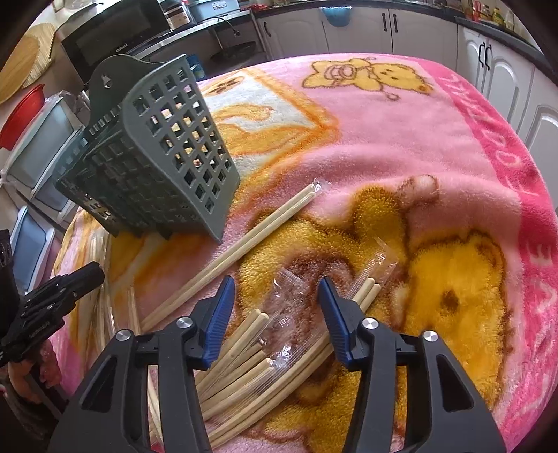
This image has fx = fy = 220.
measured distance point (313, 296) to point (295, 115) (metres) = 0.20
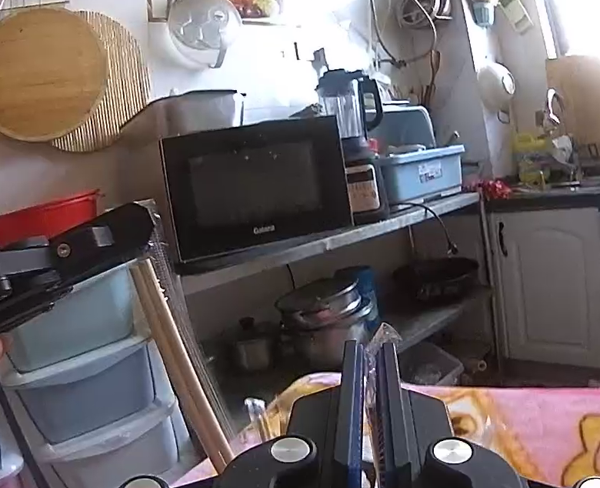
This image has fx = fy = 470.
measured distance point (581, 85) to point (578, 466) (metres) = 1.78
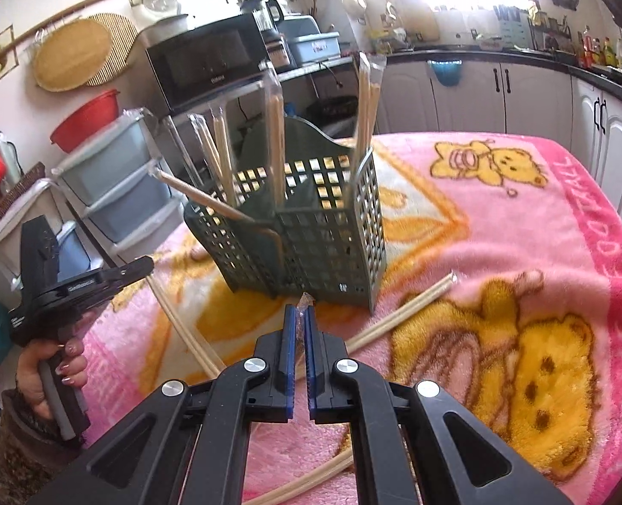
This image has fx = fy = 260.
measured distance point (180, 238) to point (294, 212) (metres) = 0.37
